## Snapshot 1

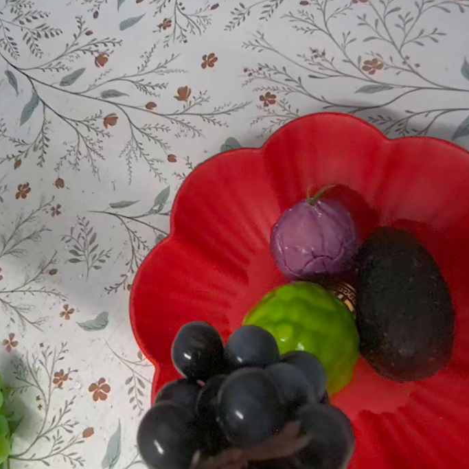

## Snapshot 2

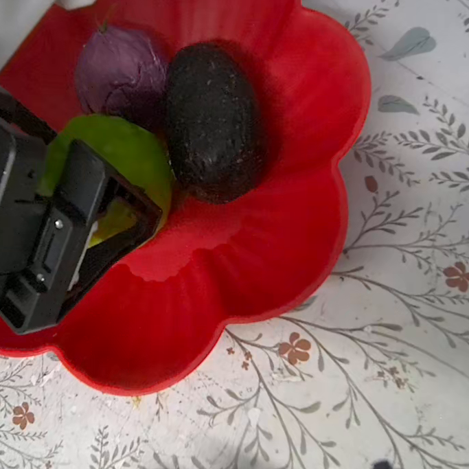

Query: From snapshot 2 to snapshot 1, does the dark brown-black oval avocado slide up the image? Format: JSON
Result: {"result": "no"}
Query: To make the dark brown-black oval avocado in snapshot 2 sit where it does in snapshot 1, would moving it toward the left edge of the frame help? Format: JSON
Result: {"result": "no"}
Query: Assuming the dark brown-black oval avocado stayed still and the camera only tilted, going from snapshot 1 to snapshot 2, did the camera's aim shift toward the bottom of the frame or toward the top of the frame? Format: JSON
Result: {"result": "toward the bottom of the frame"}
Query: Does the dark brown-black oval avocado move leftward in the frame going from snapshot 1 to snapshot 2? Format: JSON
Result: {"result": "yes"}
